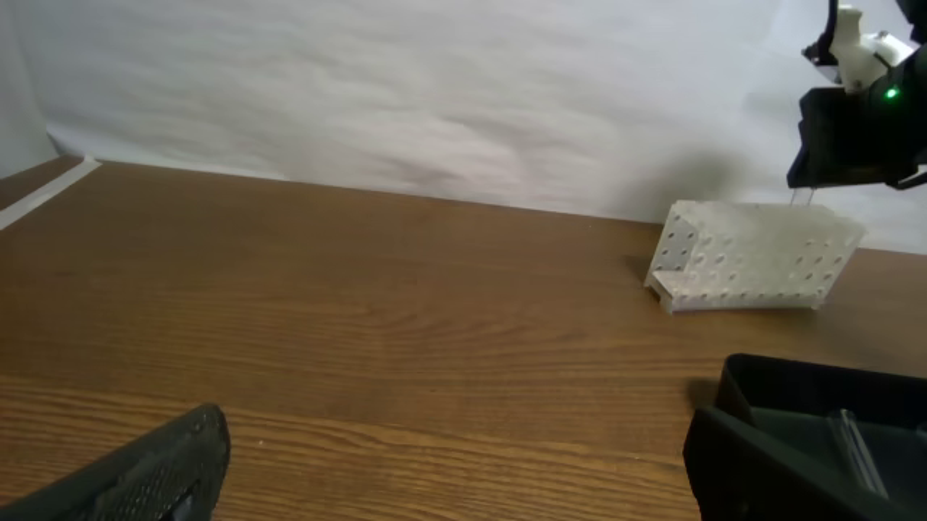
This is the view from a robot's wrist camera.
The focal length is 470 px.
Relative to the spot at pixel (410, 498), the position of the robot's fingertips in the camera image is higher.
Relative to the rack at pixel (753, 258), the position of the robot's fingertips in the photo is lower.
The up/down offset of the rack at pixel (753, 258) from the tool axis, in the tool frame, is 119 millimetres down.
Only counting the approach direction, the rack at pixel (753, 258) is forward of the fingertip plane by 340 millimetres.
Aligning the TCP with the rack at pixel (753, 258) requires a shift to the right.
